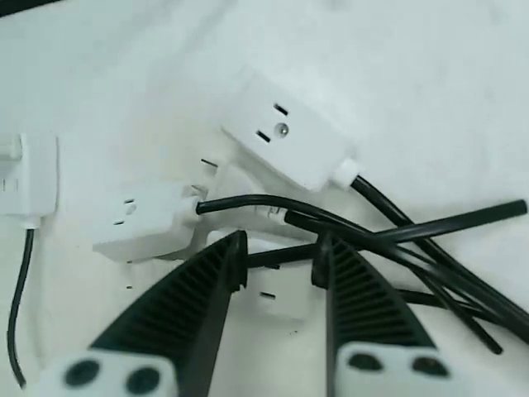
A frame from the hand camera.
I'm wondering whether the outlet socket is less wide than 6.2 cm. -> Yes
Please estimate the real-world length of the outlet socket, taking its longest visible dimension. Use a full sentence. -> The span of the outlet socket along its longest direction is 4.7 cm.
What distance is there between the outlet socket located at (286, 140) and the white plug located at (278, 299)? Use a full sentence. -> The distance from the outlet socket to the white plug is 6.0 cm.
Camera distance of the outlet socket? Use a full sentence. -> The range from the camera to the outlet socket is 13.6 cm.
